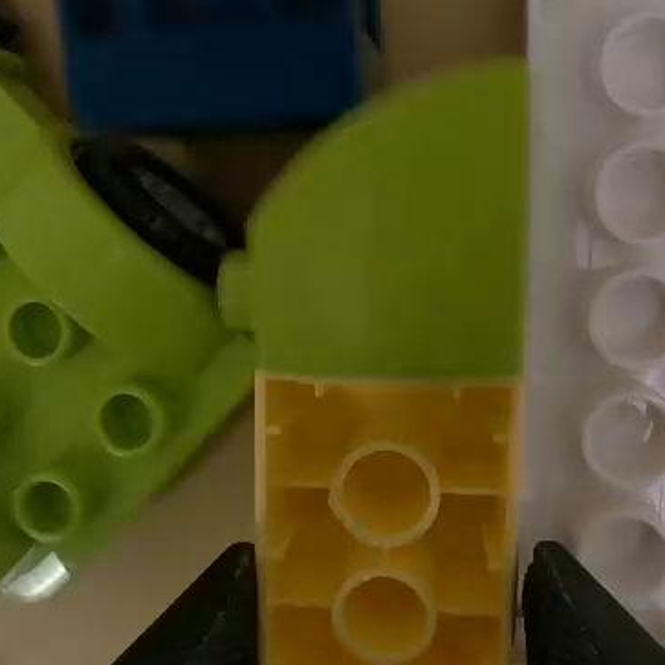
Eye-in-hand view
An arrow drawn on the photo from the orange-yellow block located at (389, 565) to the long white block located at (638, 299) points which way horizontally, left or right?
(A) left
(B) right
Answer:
B
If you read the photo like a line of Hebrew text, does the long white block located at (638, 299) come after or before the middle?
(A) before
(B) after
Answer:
A
